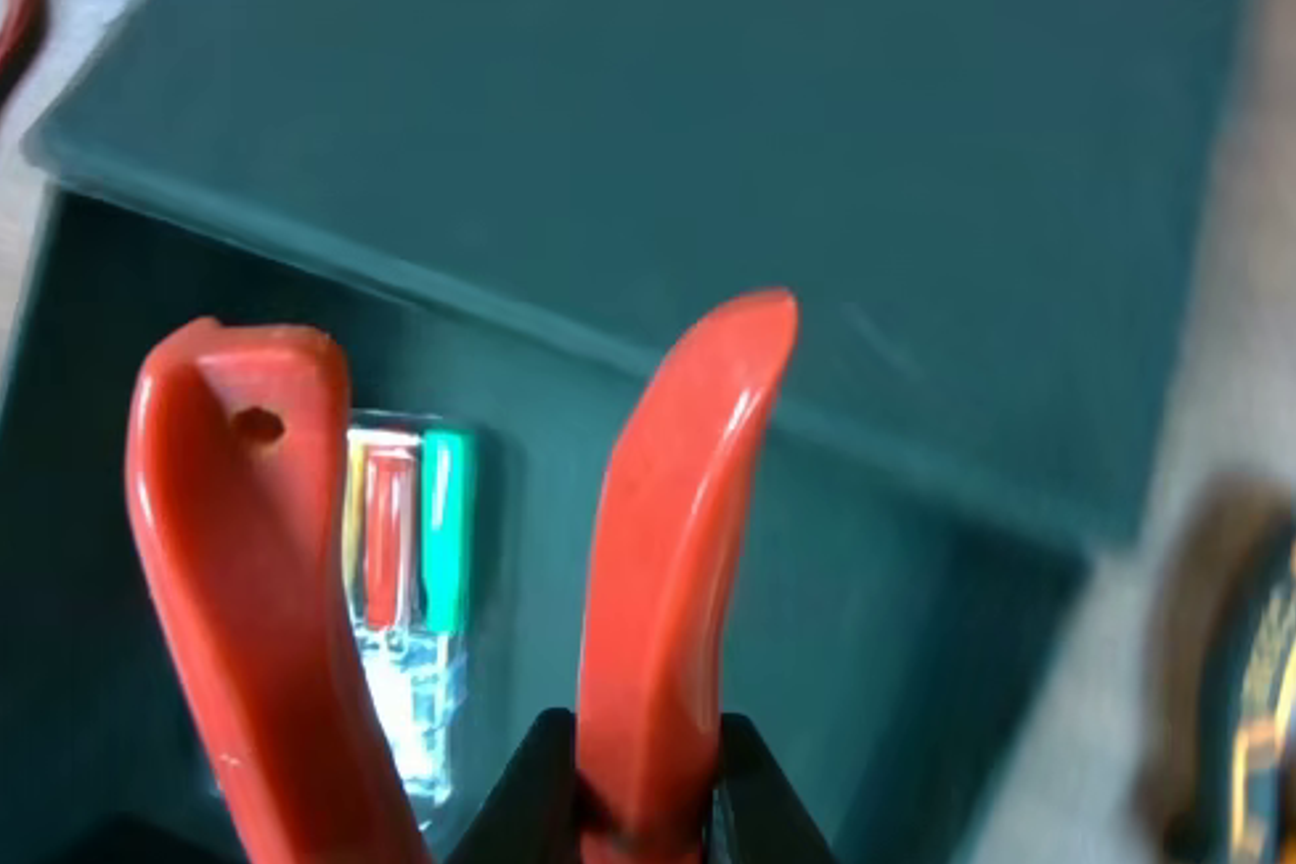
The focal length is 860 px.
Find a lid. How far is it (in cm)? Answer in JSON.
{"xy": [563, 147], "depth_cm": 15.2}
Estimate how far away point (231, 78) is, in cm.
15.2
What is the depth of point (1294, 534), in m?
0.199
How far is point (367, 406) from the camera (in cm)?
22.8
